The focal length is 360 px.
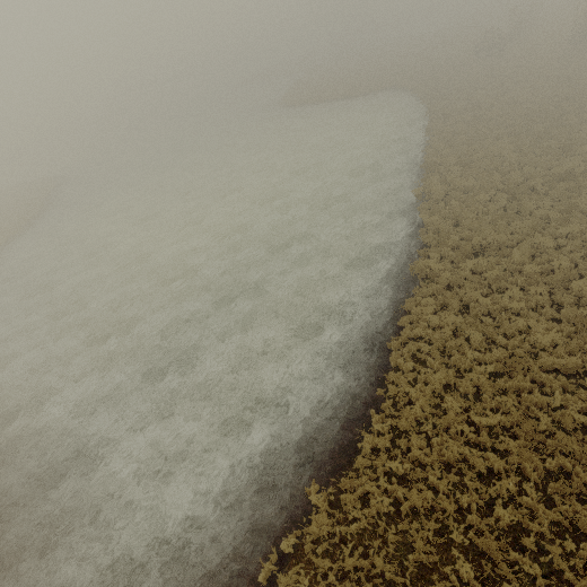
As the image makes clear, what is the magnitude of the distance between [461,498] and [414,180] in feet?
64.5

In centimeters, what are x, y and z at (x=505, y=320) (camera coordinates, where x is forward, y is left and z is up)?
(1405, -775, -92)

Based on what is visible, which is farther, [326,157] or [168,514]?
[326,157]

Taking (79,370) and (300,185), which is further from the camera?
(300,185)

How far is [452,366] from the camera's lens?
43.0 ft

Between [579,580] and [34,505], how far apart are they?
51.3ft

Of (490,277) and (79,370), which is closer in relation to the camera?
(490,277)

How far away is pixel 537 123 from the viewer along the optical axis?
26096 millimetres

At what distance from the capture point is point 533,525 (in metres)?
9.23

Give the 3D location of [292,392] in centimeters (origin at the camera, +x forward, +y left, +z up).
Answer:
(1391, 8, -367)

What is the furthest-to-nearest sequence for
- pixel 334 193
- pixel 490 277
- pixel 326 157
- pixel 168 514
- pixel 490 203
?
pixel 326 157
pixel 334 193
pixel 490 203
pixel 490 277
pixel 168 514

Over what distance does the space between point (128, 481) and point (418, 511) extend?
930 centimetres

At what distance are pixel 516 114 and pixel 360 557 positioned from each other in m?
30.5

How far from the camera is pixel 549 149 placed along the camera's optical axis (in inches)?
871

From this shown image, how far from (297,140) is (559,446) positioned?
34835mm

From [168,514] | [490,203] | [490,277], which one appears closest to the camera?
[168,514]

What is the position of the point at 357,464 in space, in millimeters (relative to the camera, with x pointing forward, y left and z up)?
(11052, -1806, -4943)
